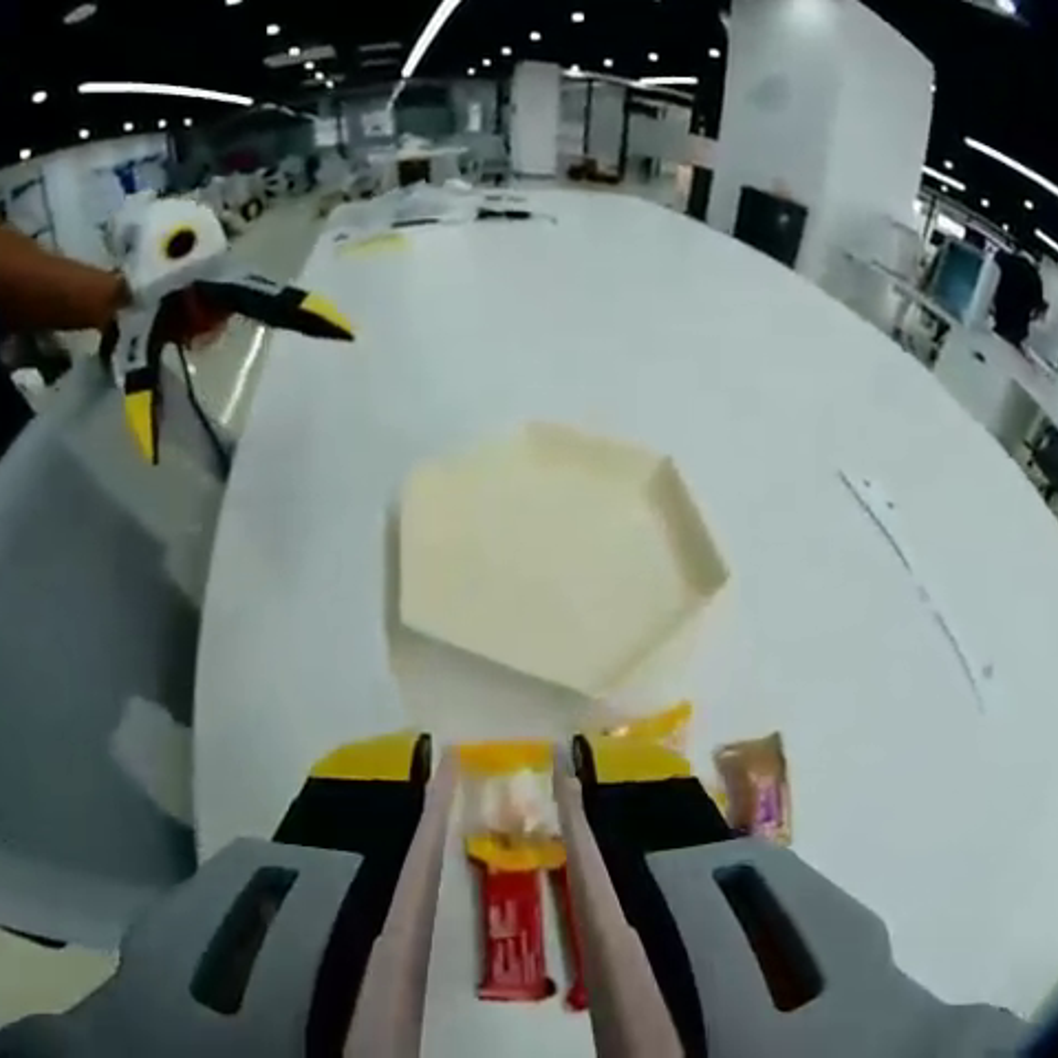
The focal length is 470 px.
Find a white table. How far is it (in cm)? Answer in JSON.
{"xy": [801, 397], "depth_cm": 48.1}
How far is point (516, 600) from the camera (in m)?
0.288
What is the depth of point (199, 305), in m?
0.273
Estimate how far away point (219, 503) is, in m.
0.369
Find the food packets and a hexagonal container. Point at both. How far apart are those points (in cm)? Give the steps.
Food packets: pixel (519, 869), depth ≈ 17.6 cm
Hexagonal container: pixel (554, 552), depth ≈ 31.4 cm
Difference across the image ≈ 14.5 cm
Depth difference = 31.4 − 17.6 = 13.8 cm
Straight-line distance = √(difference across the image² + depth difference²) = √(14.5² + 13.8²) = 20.0 cm
